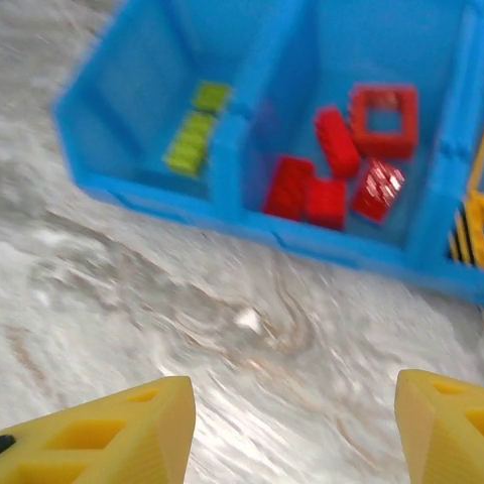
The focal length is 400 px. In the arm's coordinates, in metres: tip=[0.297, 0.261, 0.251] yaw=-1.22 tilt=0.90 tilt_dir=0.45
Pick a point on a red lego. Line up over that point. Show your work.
Red lego: pixel (334, 135)
Where the gripper would land: (333, 418)
Gap right in the picture ≈ 0.019 m
Gap up in the picture ≈ 0.236 m
Picture right, in the arm's axes = (cos(yaw), sin(yaw)) = (cos(-1.22), sin(-1.22)) = (0.344, -0.939)
Picture up, in the arm's axes = (-sin(yaw), cos(yaw)) = (0.939, 0.344)
Move = gap right × picture right + gap up × picture up = 0.019 × (0.344, -0.939) + 0.236 × (0.939, 0.344) = (0.228, 0.063) m
Goal = tip + move = (0.297, 0.261) + (0.228, 0.063) = (0.525, 0.324) m
Length of the move = √(0.228² + 0.063²) = 0.237 m
Lined up before the move (within 0.02 m)? 0.237 ≥ 0.02, so no
